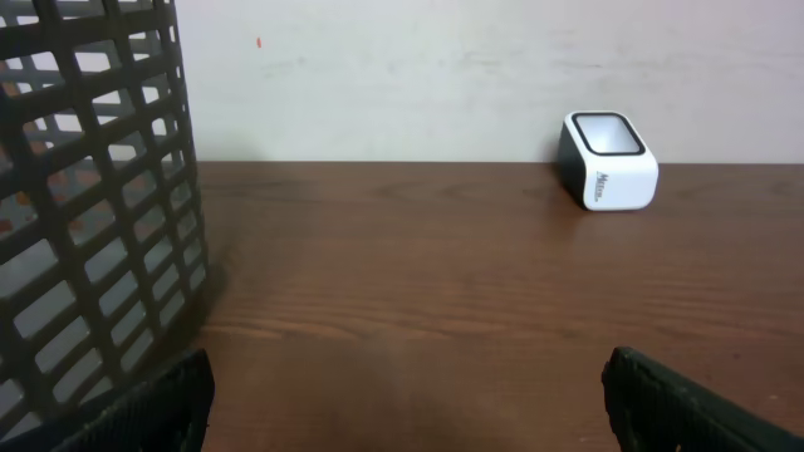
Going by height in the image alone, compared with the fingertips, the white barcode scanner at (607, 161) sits higher.
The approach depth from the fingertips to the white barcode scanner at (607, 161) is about 38.0 centimeters.
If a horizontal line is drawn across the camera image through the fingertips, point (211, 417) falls below it.
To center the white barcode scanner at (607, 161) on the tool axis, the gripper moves 23.1 centimeters right and 6.4 centimeters down.
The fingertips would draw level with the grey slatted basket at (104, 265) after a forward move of 10.8 centimeters.
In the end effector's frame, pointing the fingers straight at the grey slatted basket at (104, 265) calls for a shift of 15.5 centimeters left and 3.8 centimeters down.
